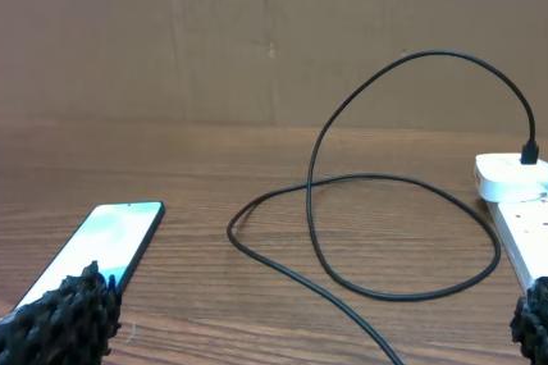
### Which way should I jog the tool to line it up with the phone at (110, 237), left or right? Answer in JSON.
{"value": "left"}

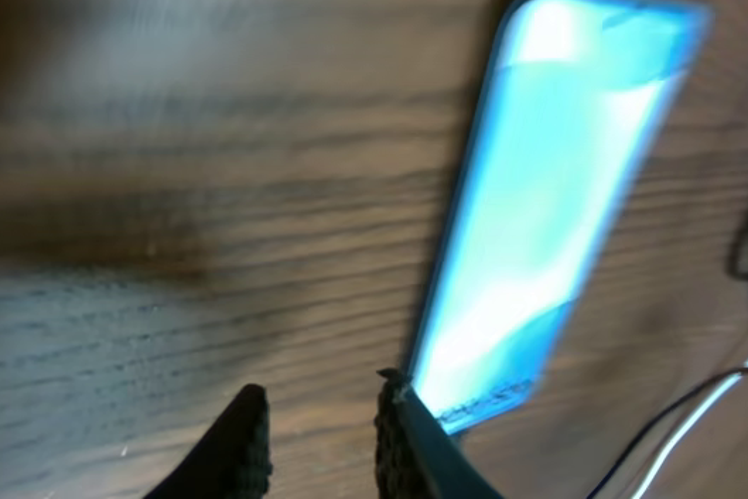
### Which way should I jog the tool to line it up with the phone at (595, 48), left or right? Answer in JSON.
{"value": "right"}

